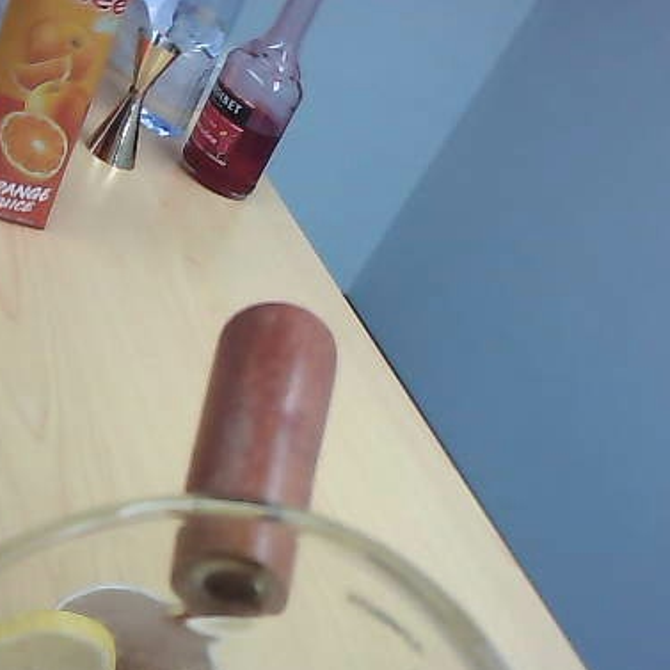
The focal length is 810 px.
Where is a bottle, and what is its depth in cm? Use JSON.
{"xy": [256, 95], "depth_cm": 81.3}
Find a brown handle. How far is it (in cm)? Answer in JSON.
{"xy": [276, 354], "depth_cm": 10.7}
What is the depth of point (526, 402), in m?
1.855
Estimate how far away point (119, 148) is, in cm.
79.0
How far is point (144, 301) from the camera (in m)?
0.655
